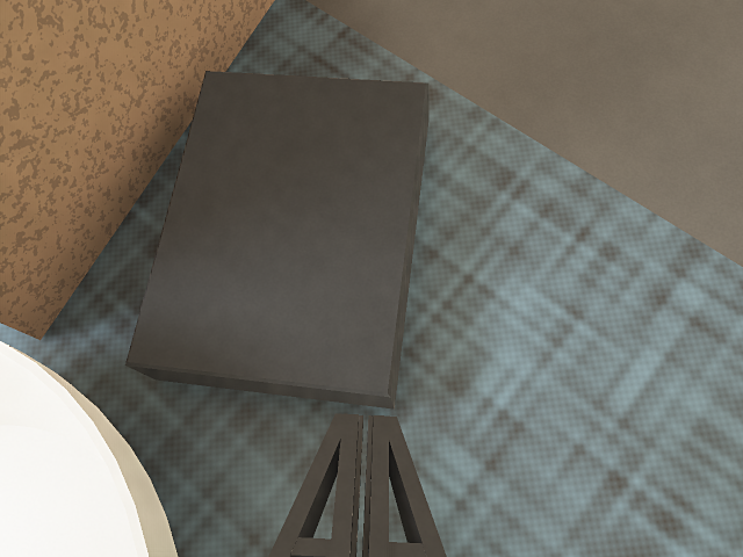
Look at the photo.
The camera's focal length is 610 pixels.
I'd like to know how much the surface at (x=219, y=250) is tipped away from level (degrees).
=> 0°.
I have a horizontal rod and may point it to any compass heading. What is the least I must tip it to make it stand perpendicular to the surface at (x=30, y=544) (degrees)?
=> 90°.
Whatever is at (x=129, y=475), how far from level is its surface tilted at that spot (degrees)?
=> 87°.
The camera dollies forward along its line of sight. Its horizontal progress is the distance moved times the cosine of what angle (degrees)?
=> 69°.
